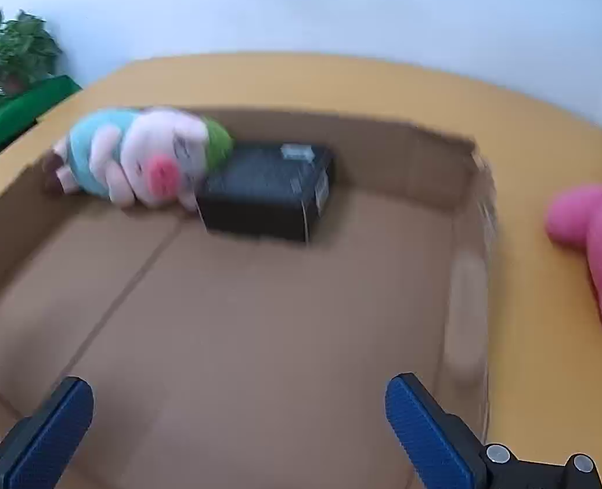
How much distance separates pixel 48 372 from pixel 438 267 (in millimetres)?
330

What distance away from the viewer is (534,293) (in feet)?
0.884

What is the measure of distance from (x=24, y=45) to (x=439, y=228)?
127.6 cm

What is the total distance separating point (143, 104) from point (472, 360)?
26.40 inches

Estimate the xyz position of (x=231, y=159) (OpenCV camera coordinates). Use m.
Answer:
(-0.064, -0.082, 0.329)

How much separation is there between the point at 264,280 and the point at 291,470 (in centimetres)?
14.6

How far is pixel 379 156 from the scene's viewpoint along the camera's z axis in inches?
12.77

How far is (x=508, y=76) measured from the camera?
62.8 centimetres

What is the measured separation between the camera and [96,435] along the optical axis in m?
0.186

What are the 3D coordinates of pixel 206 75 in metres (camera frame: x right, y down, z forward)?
(-0.187, -0.370, 0.688)

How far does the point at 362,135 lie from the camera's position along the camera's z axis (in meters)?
0.318

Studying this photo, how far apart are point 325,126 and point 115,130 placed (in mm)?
204

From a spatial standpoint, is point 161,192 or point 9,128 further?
point 9,128

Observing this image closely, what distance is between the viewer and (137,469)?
0.172 m

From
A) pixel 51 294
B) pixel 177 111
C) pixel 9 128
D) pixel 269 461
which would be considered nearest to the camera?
pixel 269 461

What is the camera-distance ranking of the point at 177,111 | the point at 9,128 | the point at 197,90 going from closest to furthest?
the point at 177,111
the point at 197,90
the point at 9,128

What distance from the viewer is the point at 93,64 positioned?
95.3cm

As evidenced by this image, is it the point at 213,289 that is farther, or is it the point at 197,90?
the point at 197,90

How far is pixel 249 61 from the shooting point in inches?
29.18

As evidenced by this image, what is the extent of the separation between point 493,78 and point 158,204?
73.7 centimetres

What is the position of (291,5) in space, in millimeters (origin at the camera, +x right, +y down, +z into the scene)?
(5, -555, 693)

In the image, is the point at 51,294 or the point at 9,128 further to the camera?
the point at 9,128

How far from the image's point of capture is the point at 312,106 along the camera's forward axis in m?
0.525
